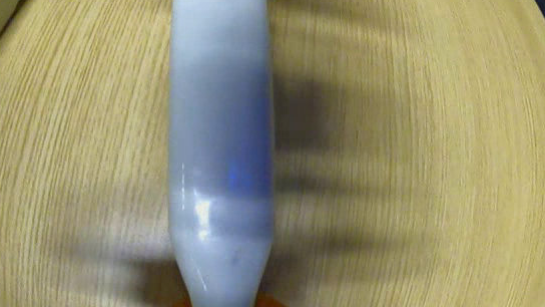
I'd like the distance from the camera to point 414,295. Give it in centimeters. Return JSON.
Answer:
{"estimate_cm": 15.7}
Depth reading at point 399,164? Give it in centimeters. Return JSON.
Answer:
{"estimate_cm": 16.7}
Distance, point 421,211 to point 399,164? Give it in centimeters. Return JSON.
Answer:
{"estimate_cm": 3.1}
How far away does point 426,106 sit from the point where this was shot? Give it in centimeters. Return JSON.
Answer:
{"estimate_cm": 17.9}
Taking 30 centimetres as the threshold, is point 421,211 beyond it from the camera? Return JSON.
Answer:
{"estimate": false}
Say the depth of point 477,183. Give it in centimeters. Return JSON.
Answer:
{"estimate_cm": 17.5}
